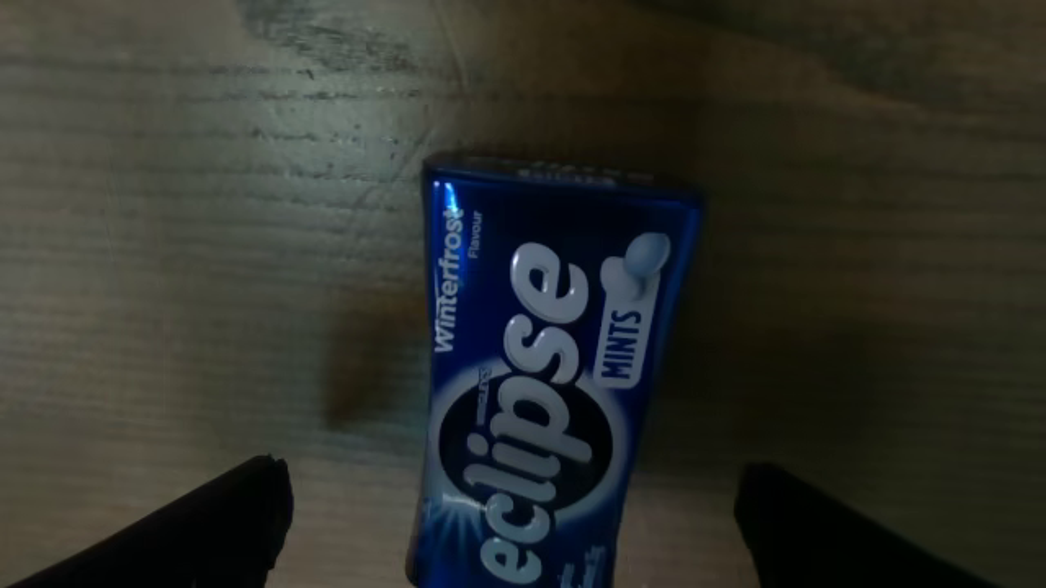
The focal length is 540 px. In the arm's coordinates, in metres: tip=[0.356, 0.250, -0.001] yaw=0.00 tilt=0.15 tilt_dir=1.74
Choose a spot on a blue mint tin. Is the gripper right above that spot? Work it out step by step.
Blue mint tin: at (556, 407)
Spot straight below the gripper: (521, 463)
Error right in the image ≈ 0.005 m
Error up in the image ≈ 0.021 m
Image right, in the arm's axes = (cos(yaw), sin(yaw)) = (cos(0.00), sin(0.00)) = (1.000, 0.000)
Image up, in the arm's axes = (-sin(yaw), cos(yaw)) = (0.000, 1.000)
Move = error right × image right + error up × image up = 0.005 × (1.000, 0.000) + 0.021 × (0.000, 1.000) = (0.005, 0.021) m
New position = tip + move = (0.356, 0.250) + (0.005, 0.021) = (0.361, 0.271) m
Length of the move = √(0.005² + 0.021²) = 0.022 m
Lined up (within 0.02 m)? 0.022 ≥ 0.02, so no
